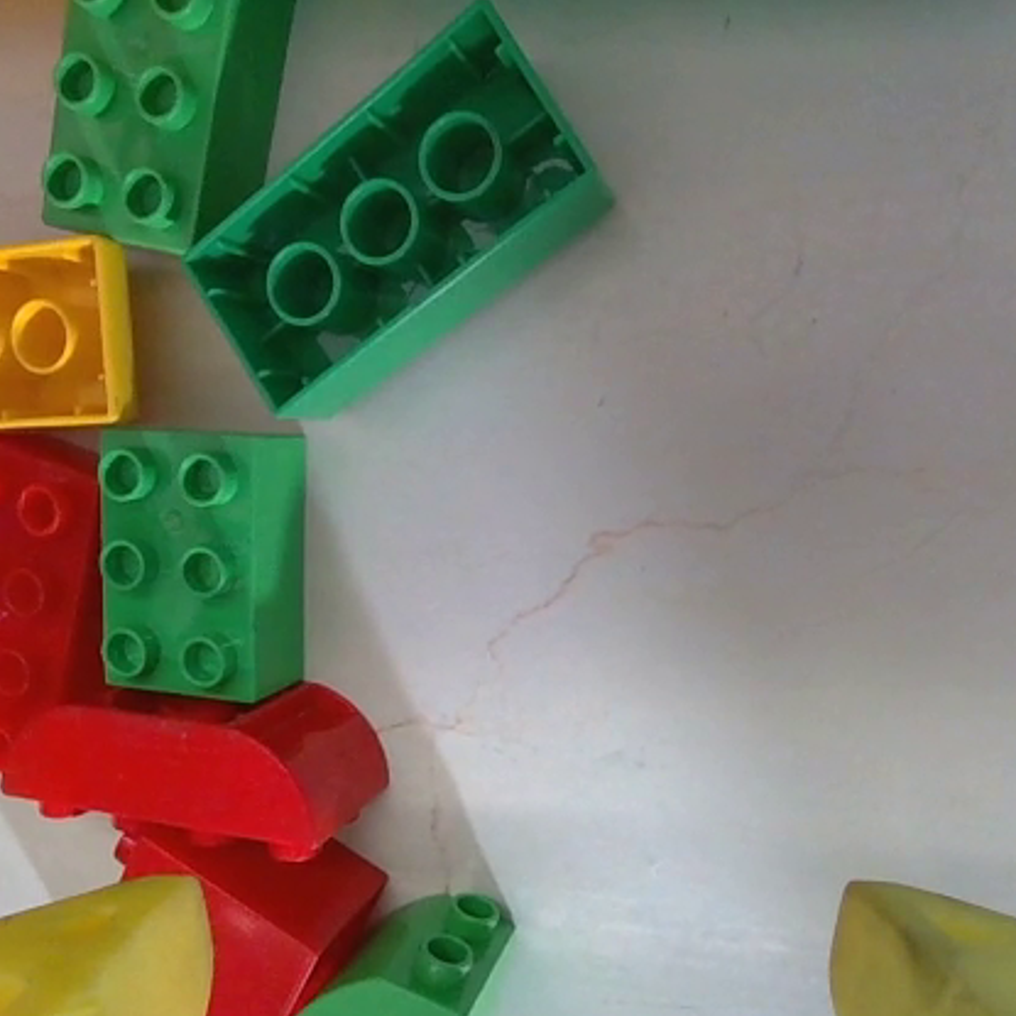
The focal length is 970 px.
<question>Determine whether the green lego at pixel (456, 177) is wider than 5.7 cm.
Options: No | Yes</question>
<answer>No</answer>
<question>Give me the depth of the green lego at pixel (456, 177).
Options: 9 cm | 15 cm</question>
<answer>15 cm</answer>
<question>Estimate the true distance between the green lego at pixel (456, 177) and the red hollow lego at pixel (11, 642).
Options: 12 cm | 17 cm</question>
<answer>12 cm</answer>
